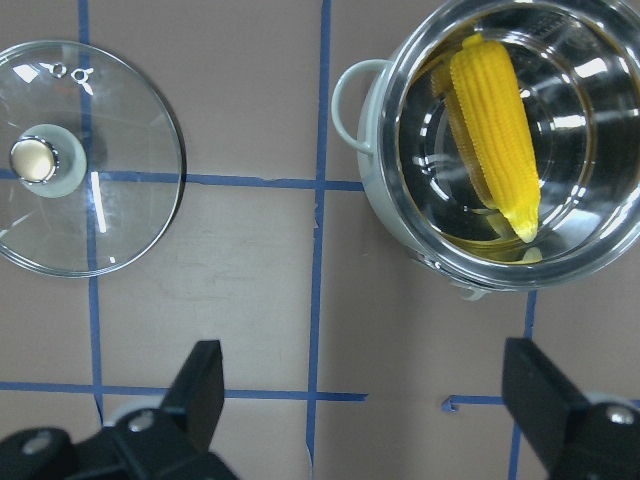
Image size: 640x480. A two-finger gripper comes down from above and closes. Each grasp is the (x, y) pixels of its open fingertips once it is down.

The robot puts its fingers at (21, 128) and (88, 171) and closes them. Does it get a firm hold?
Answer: Yes

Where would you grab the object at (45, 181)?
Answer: [[10, 133], [87, 184]]

